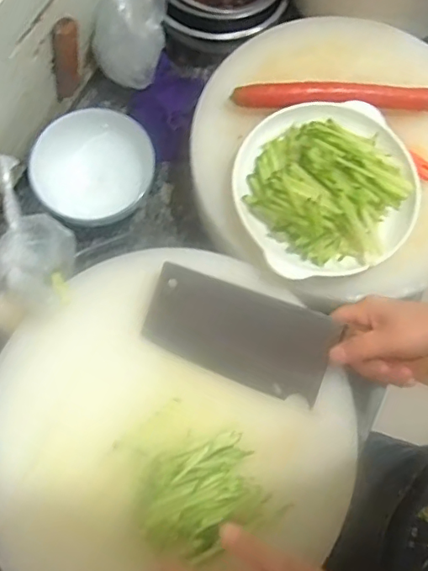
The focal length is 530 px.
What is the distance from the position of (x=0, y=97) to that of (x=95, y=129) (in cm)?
11.4

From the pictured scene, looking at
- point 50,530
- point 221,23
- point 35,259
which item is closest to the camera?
point 50,530

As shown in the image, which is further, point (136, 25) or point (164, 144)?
point (164, 144)

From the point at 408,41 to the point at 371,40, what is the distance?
54 mm

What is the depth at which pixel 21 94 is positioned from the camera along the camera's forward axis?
0.63 m

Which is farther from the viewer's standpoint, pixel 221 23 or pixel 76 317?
pixel 221 23

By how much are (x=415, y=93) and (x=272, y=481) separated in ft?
1.53

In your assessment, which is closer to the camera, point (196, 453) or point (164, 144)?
point (196, 453)

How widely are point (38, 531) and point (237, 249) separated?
33.1 centimetres

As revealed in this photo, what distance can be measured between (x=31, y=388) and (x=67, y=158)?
28.1 cm

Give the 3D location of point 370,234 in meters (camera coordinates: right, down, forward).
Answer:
(0.165, -0.054, 0.550)

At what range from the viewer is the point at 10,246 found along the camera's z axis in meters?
0.58

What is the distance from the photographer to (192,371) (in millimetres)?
558

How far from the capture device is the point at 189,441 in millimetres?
537

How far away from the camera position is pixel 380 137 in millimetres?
592

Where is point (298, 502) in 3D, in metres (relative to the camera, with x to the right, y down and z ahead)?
(0.081, 0.203, 0.523)

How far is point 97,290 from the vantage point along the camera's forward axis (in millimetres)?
557

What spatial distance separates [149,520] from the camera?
20.01 inches

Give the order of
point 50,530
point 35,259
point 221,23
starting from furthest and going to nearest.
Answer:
point 221,23, point 35,259, point 50,530

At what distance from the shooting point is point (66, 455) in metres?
0.54

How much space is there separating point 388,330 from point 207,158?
283 mm

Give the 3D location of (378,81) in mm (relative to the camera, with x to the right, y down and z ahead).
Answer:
(198, -245, 610)

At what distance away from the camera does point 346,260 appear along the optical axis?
22.55 inches
